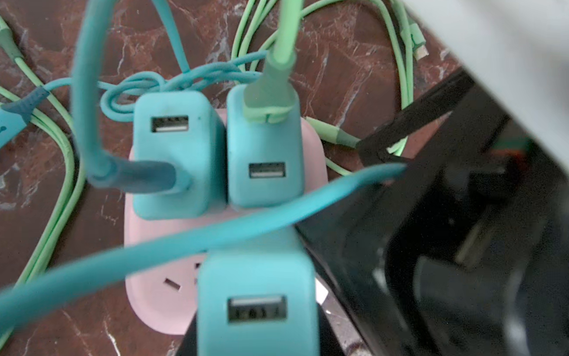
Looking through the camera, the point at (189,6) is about 0.175 m away.
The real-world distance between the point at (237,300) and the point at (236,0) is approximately 0.177 m.
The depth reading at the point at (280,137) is 0.098 m.
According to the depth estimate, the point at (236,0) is 0.179 m from the camera.
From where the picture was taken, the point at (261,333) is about 0.062 m away.
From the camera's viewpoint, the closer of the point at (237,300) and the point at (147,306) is the point at (237,300).
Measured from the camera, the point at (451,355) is 0.054 m away.
